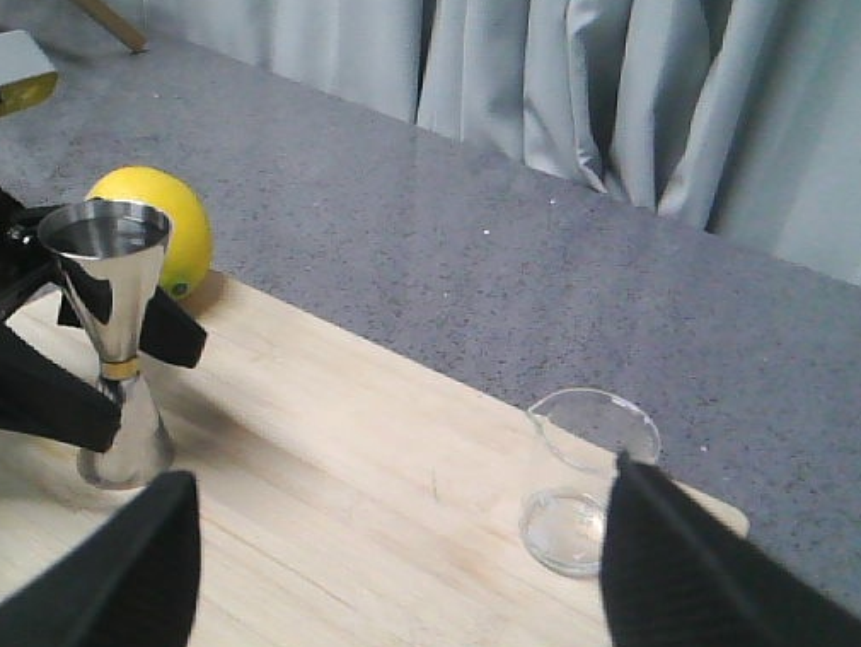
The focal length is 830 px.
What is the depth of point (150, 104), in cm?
77.1
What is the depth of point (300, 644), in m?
0.300
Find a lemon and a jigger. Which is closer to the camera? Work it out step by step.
Lemon: at (133, 183), depth ~ 45.4 cm
Jigger: at (108, 243), depth ~ 31.5 cm
Compare the depths: 31.5 < 45.4
Answer: jigger
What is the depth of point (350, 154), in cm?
72.4
